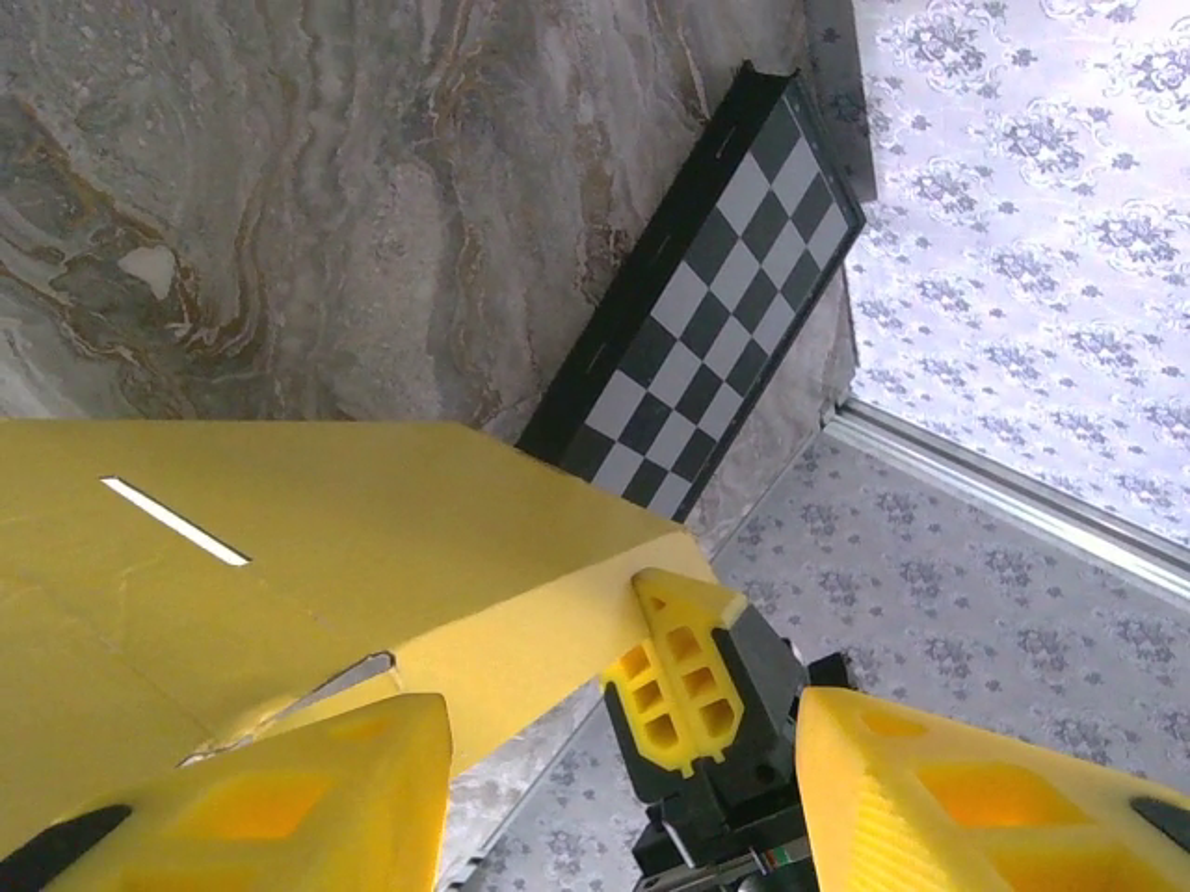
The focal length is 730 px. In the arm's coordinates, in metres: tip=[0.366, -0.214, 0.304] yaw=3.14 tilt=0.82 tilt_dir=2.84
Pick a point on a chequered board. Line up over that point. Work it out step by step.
Chequered board: at (716, 316)
Where the gripper would land: (30, 198)
Error right in the image ≈ 0.340 m
Error up in the image ≈ -0.158 m
Image right, in the arm's axes = (cos(yaw), sin(yaw)) = (cos(3.14), sin(3.14)) = (-1.000, 0.002)
Image up, in the arm's axes = (-sin(yaw), cos(yaw)) = (-0.002, -1.000)
Move = error right · image right + error up · image up = 0.340 · (-1.000, 0.002) + (-0.158) · (-0.002, -1.000) = (-0.340, 0.159) m
Goal = tip + move = (0.366, -0.214) + (-0.340, 0.159) = (0.026, -0.055) m
Length of the move = √((-0.340)² + 0.159²) = 0.375 m
Lined up to begin with (within 0.02 m)? 0.375 ≥ 0.02, so no
